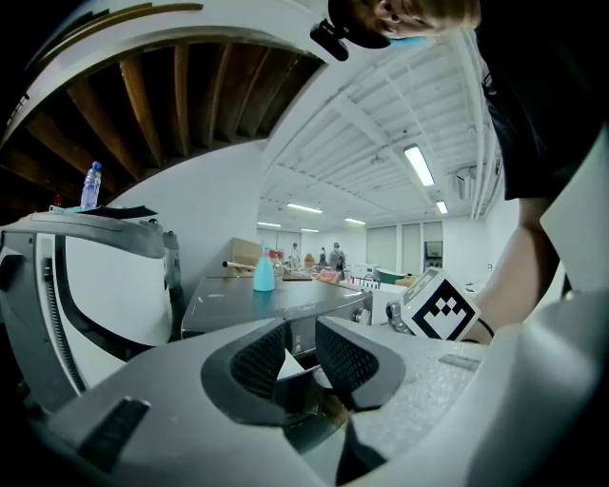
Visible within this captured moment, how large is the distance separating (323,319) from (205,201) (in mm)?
1772

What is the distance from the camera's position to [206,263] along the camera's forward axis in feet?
4.571

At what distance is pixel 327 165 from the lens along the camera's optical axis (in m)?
2.552

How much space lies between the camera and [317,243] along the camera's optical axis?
528.1 centimetres

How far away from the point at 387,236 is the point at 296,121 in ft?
16.371

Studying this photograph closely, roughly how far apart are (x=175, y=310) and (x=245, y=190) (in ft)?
4.898

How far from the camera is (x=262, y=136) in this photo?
65.42 inches

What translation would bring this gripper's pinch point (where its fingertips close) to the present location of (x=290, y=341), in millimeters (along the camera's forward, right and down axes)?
(179, -37, 172)

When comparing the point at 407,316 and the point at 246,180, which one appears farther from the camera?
the point at 246,180

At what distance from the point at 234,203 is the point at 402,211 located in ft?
16.293

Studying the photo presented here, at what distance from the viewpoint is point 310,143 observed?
1959mm

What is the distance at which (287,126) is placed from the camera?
1.384 meters

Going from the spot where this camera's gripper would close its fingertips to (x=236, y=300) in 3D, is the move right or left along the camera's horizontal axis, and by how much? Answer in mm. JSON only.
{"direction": "left", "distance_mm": 210}

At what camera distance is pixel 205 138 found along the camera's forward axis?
3.690 ft

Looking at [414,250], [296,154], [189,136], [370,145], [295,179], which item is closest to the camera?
[189,136]

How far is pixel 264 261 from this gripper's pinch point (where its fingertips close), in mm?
455

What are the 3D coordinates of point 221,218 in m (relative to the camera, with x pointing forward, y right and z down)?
(1.510, -0.945, -0.287)

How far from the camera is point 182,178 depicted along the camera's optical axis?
1198 millimetres

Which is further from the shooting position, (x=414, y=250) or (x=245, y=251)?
(x=414, y=250)

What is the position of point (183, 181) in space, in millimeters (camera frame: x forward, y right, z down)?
(1209, -1295, -669)

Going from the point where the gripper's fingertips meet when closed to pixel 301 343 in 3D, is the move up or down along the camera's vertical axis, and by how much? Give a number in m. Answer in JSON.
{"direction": "down", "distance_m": 0.188}

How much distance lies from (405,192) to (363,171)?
1.457 m

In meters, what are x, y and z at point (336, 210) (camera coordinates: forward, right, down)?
(4.675, 1.101, -1.091)

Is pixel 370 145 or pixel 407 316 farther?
pixel 370 145

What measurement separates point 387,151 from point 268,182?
2.633m

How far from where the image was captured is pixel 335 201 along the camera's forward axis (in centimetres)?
415.5

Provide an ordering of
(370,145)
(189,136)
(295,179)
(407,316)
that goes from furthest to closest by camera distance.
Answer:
(295,179), (370,145), (189,136), (407,316)
